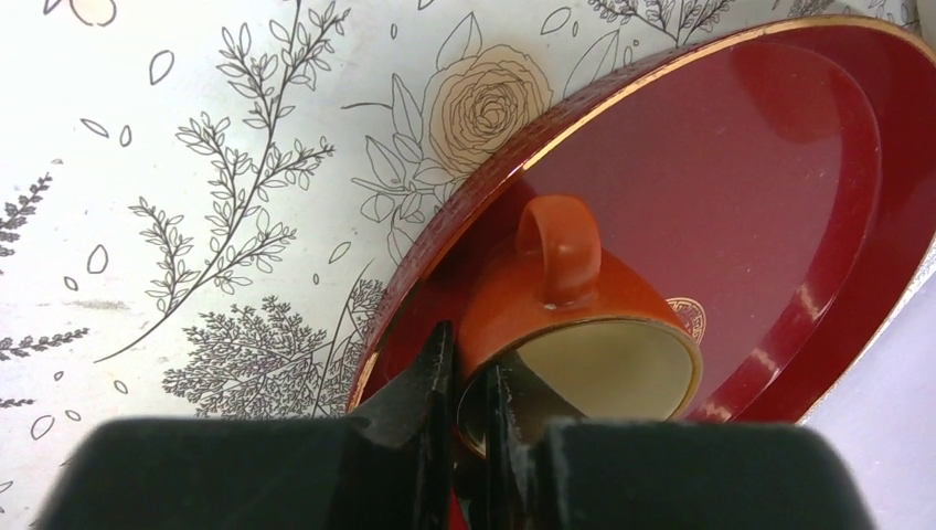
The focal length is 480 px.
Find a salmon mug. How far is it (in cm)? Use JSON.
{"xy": [570, 320], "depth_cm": 10.5}
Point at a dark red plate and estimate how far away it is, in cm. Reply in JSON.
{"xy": [742, 151], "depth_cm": 18.2}
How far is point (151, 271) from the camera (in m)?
0.12
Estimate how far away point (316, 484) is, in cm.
3.7
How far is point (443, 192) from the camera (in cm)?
14.5
